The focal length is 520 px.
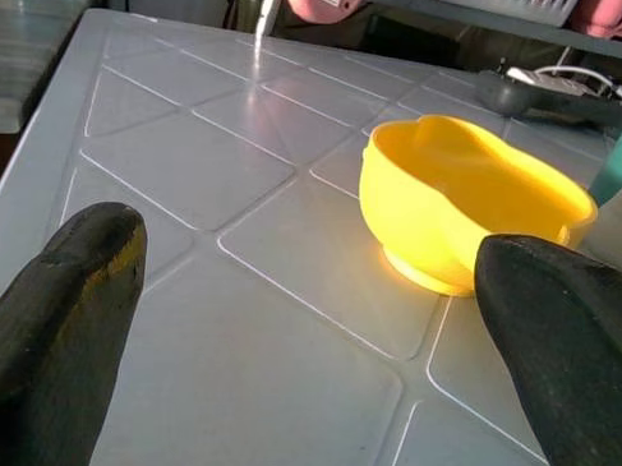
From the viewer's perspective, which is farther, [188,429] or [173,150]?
[173,150]

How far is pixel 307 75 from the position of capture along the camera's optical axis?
52.6 centimetres

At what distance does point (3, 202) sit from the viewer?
0.742ft

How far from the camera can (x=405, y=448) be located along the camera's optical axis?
0.171 metres

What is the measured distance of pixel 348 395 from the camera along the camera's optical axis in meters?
0.183

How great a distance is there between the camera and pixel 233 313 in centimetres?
20.4

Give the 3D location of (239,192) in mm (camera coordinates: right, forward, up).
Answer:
(-40, 287, 23)

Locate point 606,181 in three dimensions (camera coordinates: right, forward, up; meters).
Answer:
(0.178, 0.322, 0.031)

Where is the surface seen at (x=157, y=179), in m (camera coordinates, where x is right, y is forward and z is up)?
(-0.084, 0.277, 0.030)

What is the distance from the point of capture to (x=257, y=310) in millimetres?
208

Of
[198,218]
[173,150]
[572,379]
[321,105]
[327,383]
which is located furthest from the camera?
[321,105]

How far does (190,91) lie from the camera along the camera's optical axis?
0.409 m

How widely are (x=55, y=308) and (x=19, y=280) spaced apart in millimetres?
11

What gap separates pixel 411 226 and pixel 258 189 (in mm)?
105

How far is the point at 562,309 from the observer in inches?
3.03

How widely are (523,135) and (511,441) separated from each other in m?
0.415

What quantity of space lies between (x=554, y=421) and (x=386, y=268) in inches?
7.10

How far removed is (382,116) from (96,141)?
26.5cm

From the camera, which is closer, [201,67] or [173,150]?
[173,150]

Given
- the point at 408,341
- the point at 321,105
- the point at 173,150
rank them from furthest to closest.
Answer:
the point at 321,105, the point at 173,150, the point at 408,341

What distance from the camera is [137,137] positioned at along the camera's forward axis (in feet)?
1.034

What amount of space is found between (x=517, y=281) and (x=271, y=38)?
60.9 cm

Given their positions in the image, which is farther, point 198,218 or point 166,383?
point 198,218
